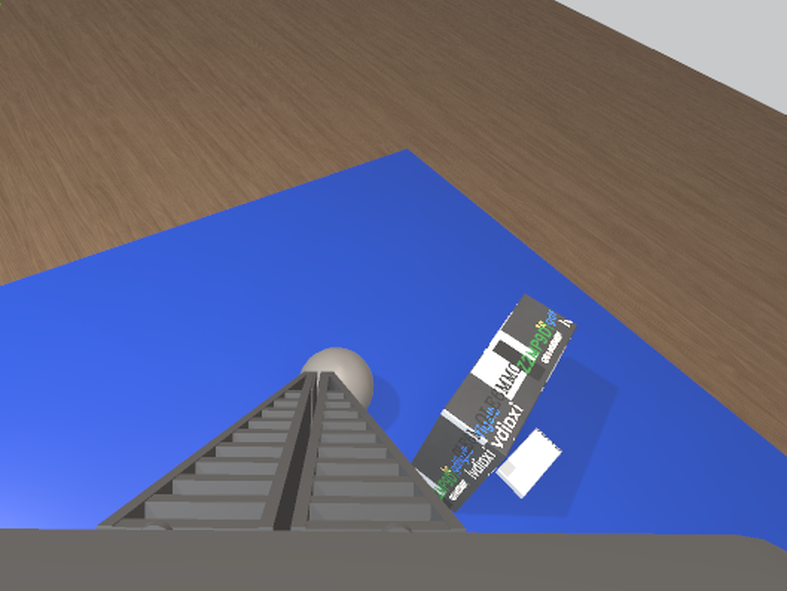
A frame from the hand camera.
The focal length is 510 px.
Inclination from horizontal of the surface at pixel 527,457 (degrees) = 0 deg
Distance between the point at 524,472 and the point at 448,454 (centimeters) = 11.1 centimetres
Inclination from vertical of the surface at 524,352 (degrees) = 90 deg
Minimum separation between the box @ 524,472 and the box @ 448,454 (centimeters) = 1.2 centimetres
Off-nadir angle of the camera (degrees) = 42 deg
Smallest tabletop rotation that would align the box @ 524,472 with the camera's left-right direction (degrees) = 45 deg
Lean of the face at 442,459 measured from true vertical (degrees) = 0 deg
